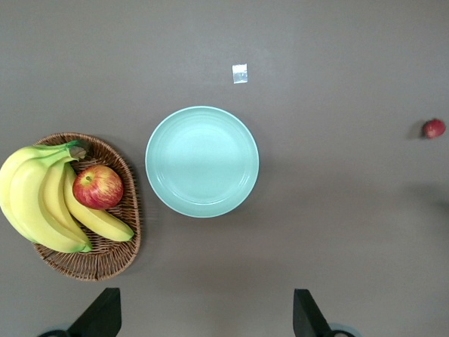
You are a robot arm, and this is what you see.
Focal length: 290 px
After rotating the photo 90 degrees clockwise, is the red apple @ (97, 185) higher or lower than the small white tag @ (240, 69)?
higher
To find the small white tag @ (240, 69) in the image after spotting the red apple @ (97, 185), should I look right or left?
right
